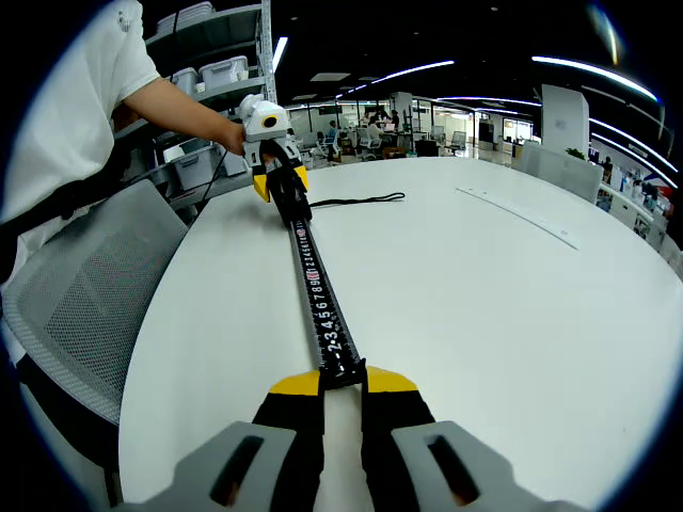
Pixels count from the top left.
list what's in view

tape measure, two grippers, white table, mesh chairs, shelves with bins, people, ceiling lights

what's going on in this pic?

A black tape measure with white numbers is stretched across a white table between the near gripper and another gripper held by a person, with an office behind.

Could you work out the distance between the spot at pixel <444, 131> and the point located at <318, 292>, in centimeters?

648.9

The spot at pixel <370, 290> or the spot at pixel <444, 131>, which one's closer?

spot at pixel <370, 290>

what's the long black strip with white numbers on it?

It's the blade of a tape measure.

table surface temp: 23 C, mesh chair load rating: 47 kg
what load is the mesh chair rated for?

47 kg

